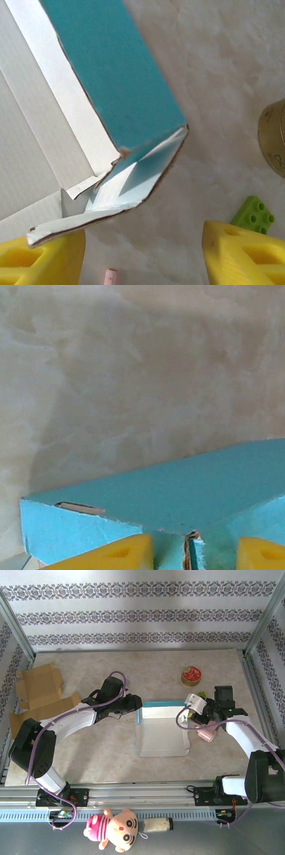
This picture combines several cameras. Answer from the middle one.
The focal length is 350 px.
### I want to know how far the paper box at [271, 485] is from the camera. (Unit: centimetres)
12.6

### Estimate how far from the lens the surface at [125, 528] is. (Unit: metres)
0.110

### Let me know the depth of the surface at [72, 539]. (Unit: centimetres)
14.0

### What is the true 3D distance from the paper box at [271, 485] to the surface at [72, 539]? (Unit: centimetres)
7.8

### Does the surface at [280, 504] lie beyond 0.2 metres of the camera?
nope

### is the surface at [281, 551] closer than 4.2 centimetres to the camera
nope

